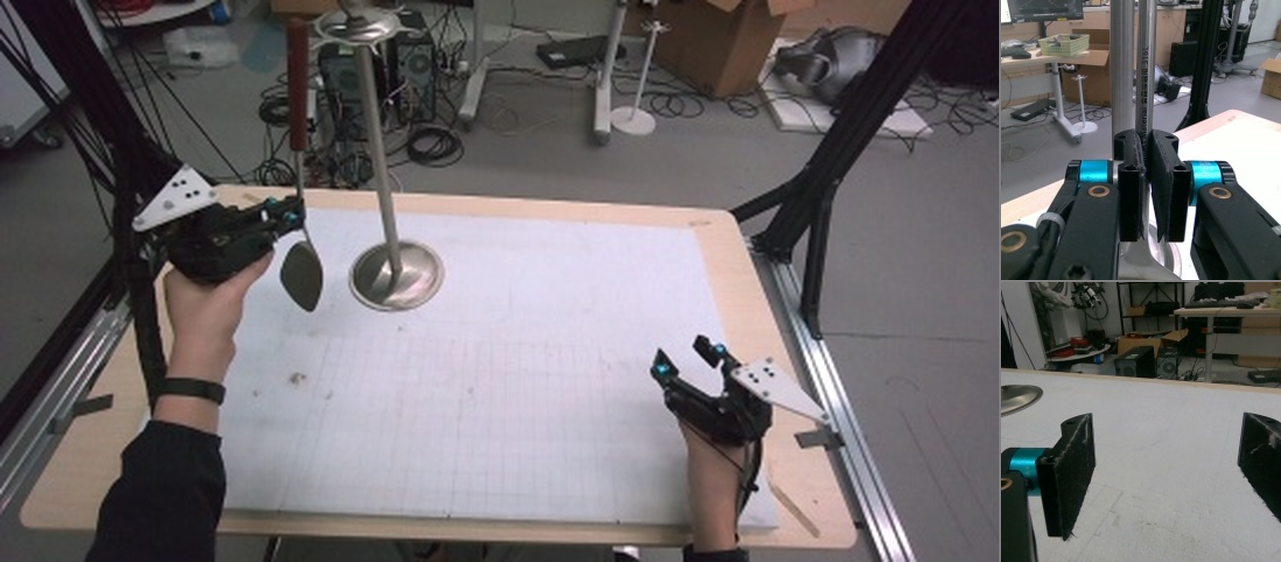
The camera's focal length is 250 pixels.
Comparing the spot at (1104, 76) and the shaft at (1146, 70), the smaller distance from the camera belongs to the shaft at (1146, 70).
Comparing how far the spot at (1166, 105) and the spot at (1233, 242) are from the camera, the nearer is the spot at (1233, 242).
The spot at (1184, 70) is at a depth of 330 cm.
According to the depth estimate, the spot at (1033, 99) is 234 cm from the camera.
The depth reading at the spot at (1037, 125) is 205 cm.
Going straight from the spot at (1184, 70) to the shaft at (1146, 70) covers 334 cm.
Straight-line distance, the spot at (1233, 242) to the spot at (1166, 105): 246 cm.
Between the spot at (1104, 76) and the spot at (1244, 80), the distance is 192 cm.
